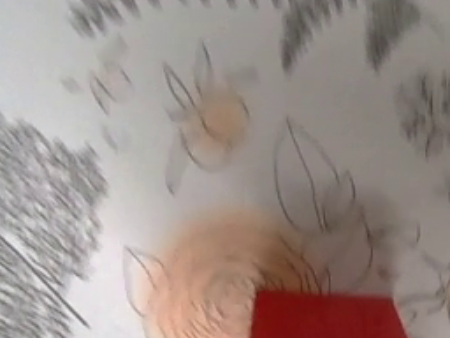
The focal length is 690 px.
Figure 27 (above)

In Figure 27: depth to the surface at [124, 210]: 157 millimetres
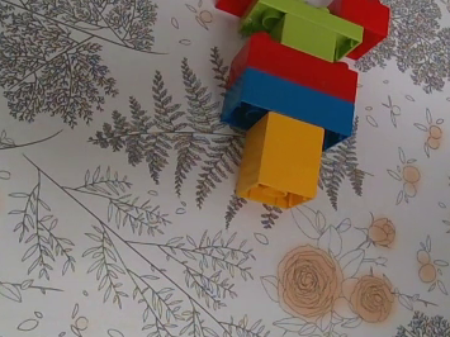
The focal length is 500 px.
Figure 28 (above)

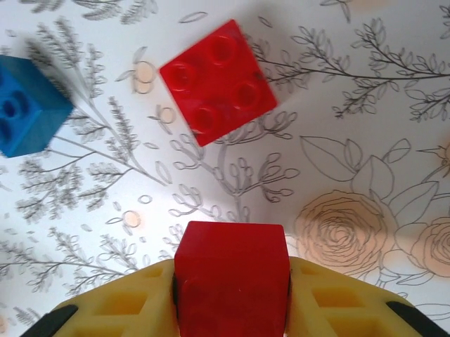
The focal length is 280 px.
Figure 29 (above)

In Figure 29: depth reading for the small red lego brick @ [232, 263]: 75 millimetres
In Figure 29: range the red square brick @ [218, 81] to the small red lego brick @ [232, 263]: 57 millimetres
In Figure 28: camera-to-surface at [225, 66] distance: 285 millimetres
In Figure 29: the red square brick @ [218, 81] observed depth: 90 millimetres
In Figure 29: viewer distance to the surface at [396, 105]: 99 millimetres
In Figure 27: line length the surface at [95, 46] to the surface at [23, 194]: 37 millimetres
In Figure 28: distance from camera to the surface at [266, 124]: 248 millimetres
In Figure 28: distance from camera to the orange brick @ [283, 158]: 246 millimetres
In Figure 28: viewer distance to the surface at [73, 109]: 249 millimetres
